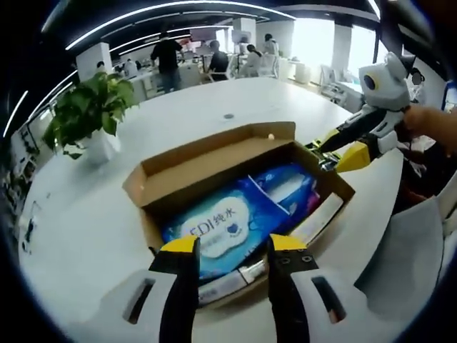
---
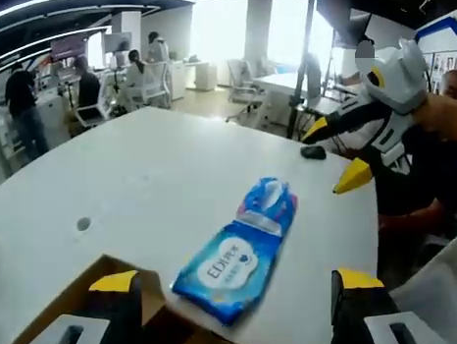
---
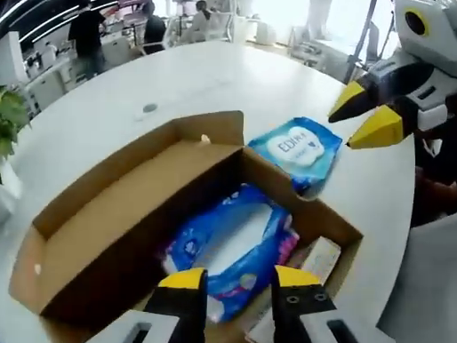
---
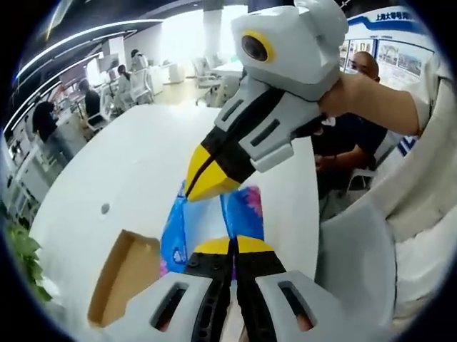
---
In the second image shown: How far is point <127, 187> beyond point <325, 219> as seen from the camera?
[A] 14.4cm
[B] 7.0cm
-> B
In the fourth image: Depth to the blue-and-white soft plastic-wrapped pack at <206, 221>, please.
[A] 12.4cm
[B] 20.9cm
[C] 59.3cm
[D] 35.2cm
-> A
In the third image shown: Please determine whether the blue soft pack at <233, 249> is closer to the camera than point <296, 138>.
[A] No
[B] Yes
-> B
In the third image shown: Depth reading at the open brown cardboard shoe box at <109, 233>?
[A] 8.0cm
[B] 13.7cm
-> B
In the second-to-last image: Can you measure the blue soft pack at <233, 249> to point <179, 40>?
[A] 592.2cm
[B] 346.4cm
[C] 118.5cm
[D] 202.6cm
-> B
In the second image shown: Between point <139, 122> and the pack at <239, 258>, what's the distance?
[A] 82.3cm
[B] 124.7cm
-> A
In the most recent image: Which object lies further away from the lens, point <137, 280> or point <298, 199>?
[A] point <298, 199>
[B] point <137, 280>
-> A
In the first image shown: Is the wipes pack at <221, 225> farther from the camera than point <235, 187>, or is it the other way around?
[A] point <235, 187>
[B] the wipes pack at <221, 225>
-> A
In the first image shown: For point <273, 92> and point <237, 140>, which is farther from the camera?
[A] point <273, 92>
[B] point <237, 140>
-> A
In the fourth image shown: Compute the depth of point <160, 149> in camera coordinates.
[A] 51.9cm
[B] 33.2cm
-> A
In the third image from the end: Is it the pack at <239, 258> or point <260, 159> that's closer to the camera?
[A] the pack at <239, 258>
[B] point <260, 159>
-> A
